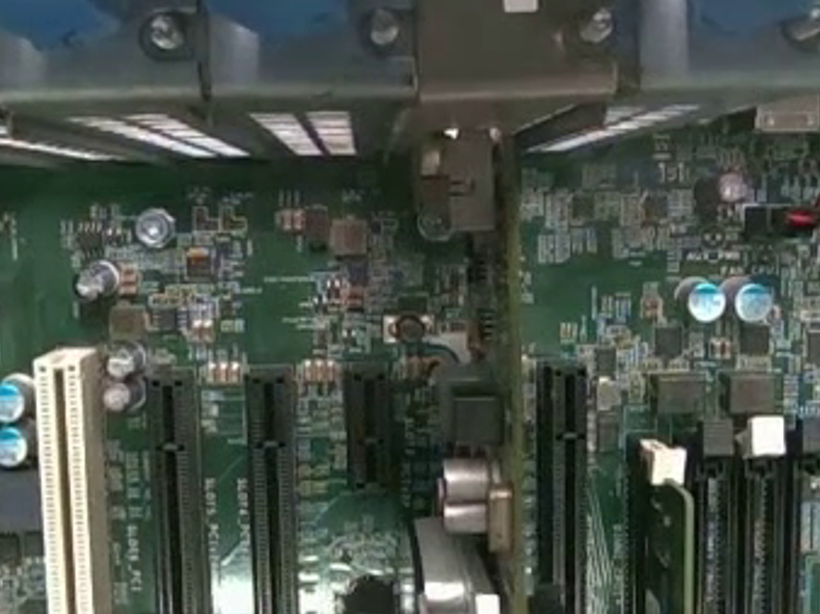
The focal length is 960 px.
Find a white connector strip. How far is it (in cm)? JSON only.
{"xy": [69, 374], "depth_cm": 18.8}
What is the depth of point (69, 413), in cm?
18.9
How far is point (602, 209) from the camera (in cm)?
20.2
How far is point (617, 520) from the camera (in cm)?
20.7
